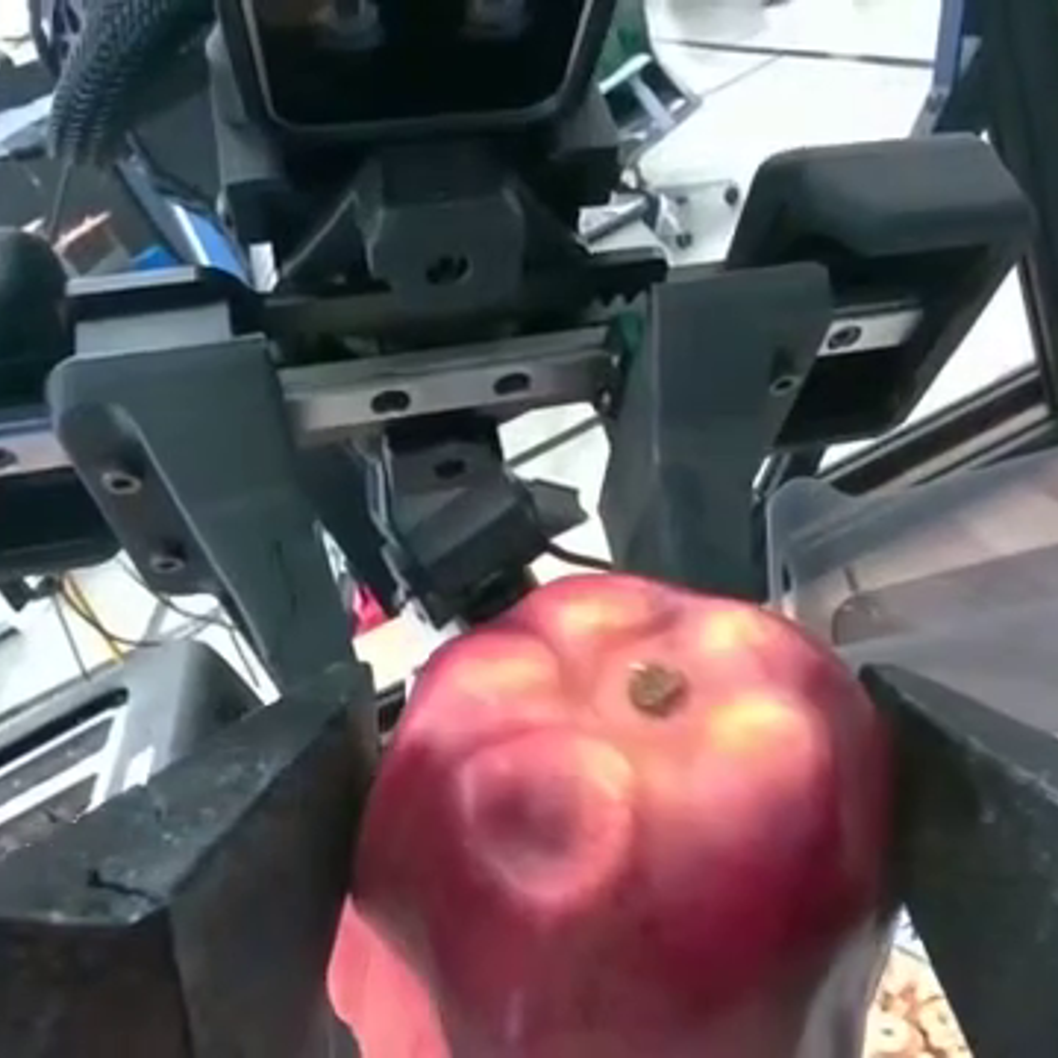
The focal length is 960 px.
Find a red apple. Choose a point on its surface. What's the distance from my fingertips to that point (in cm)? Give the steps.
Where the fingertips would meet: at (620, 704), depth ≈ 11.0 cm
Red apple: at (624, 839), depth ≈ 7.5 cm
Ahead = object depth − fingertip depth = 7.5 − 11.0 = -3.5 cm
Right of the fingertips ≈ -0.3 cm
Down from the fingertips ≈ 0.5 cm
Distance = √(ahead² + right² + down²) = √((-3.5)² + (-0.3)² + 0.5²) = 3.5 cm
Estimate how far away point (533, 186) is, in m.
0.147
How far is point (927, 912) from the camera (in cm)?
9.0
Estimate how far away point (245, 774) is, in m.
0.076
